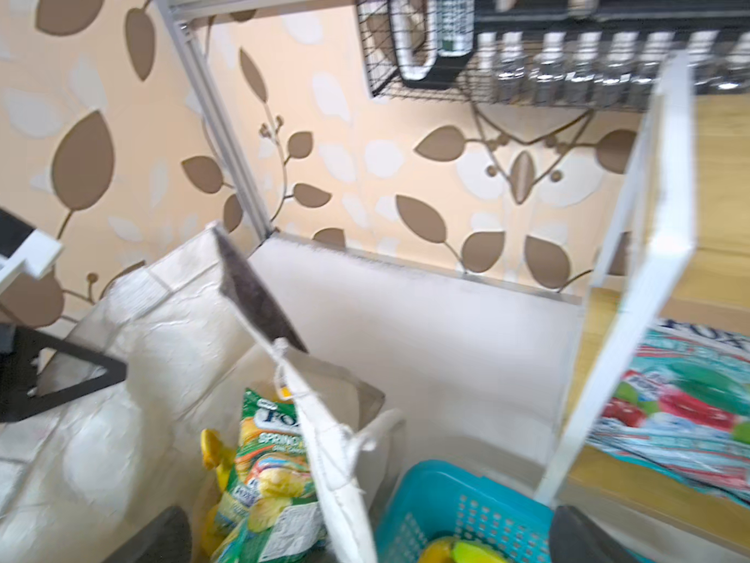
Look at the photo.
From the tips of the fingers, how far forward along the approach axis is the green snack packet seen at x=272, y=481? About 21.1 cm, forward only.
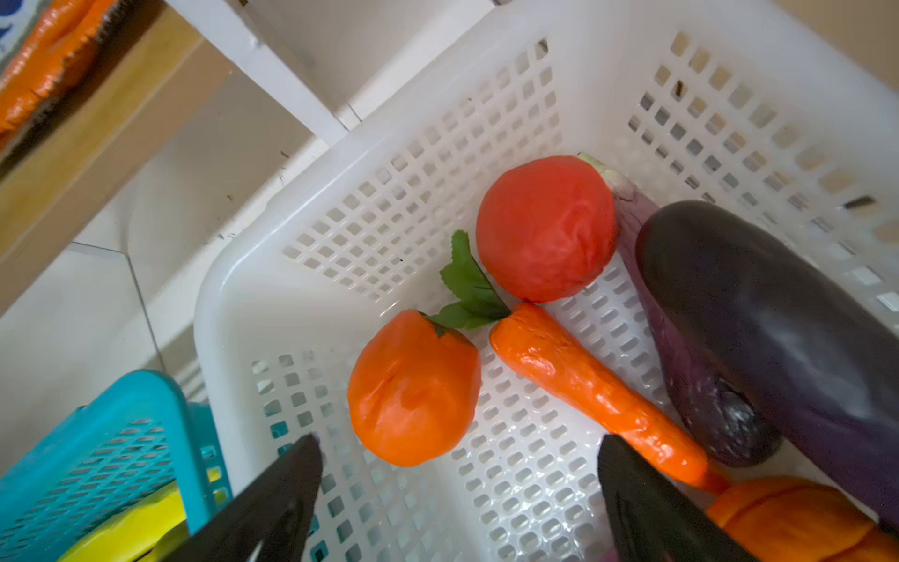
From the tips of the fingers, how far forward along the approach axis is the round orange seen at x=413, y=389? About 4.9 cm, forward only.
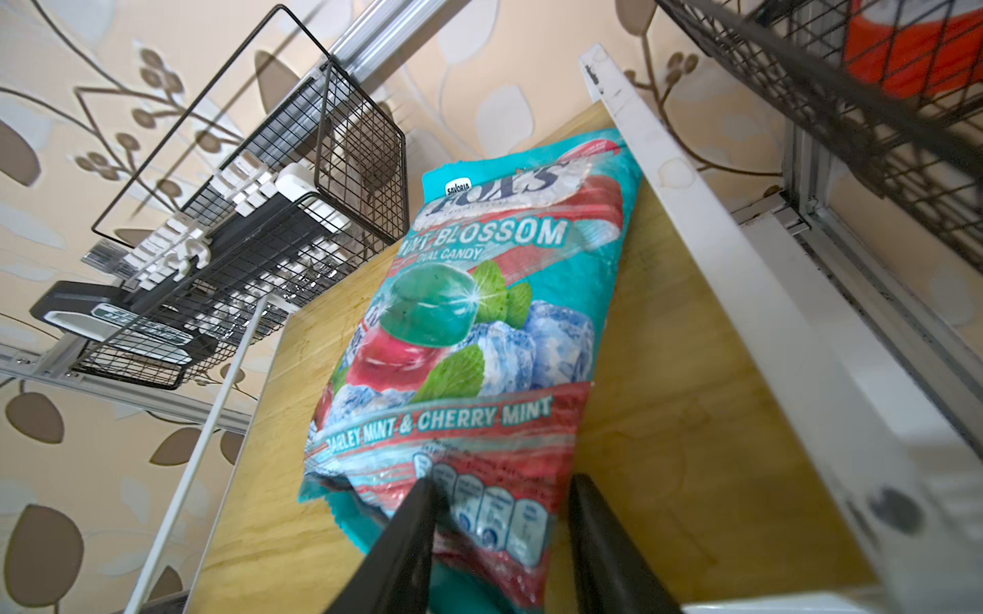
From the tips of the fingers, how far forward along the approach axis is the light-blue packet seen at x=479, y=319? About 3.4 cm, forward only.
